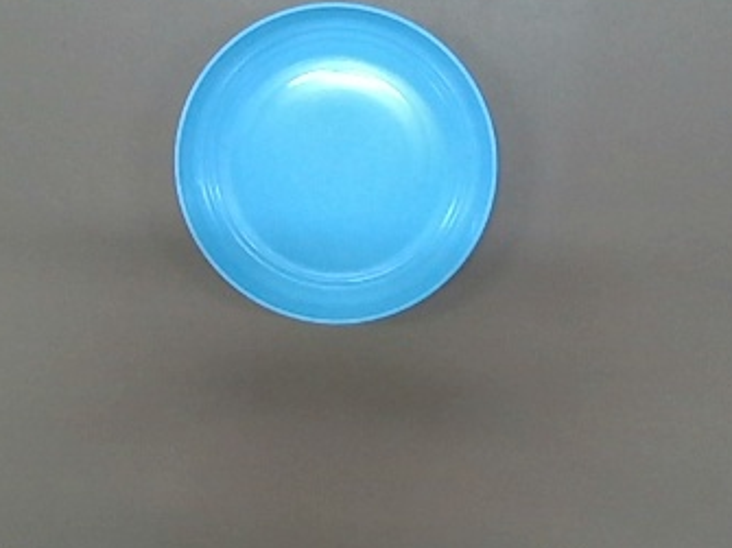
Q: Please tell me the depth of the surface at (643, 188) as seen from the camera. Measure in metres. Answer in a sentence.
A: The surface at (643, 188) has a depth from the camera of 0.542m.
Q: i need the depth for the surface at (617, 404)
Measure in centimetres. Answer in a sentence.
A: The z-distance from the camera to the surface at (617, 404) is 57.4cm.
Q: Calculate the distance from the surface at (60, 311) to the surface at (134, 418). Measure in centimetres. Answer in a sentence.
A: The vector from the surface at (60, 311) to the surface at (134, 418) has a length of 8.9cm.
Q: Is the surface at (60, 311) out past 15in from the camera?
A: yes
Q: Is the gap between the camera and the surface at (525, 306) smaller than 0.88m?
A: yes
